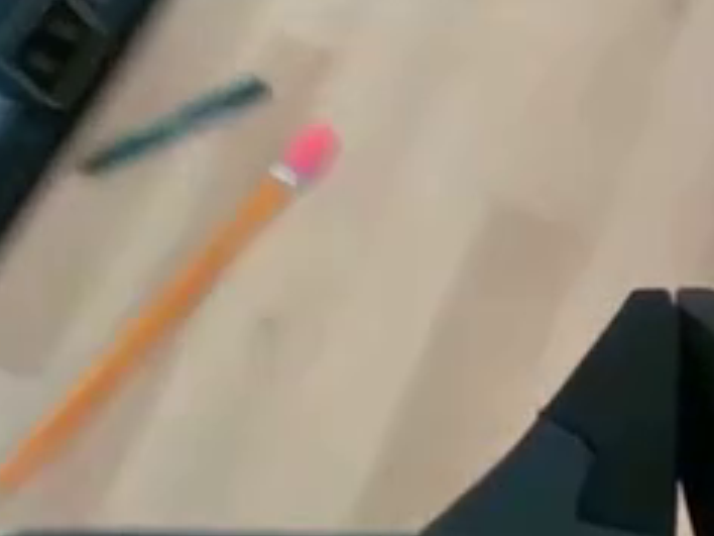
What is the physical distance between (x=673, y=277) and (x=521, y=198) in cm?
7.3

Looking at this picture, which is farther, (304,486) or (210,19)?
(210,19)

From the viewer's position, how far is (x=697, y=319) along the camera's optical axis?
0.310ft

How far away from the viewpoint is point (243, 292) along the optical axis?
428 mm

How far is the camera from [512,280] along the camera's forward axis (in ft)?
1.32

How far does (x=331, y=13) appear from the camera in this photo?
472 mm

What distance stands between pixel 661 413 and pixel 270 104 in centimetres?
40.0

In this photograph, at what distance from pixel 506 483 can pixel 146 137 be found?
41.7 centimetres

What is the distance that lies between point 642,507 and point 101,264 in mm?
405

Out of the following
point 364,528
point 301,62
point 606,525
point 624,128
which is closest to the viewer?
point 606,525

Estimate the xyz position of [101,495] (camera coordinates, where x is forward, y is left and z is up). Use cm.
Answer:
(41.0, 9.4, -8.5)

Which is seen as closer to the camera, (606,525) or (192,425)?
(606,525)

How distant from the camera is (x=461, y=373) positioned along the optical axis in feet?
1.29

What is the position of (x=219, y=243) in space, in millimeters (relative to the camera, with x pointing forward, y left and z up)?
(437, 56, 11)

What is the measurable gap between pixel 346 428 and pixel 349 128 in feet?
0.44

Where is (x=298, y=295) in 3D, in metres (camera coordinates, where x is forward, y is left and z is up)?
(0.423, 0.022, -0.010)

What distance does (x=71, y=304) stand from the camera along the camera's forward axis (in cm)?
44.4

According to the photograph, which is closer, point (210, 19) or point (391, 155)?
point (391, 155)

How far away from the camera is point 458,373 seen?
39.5 centimetres

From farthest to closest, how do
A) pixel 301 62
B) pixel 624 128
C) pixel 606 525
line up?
pixel 301 62
pixel 624 128
pixel 606 525

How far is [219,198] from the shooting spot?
44.7cm

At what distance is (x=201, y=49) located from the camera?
1.574 feet

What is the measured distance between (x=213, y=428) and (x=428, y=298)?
9.7cm
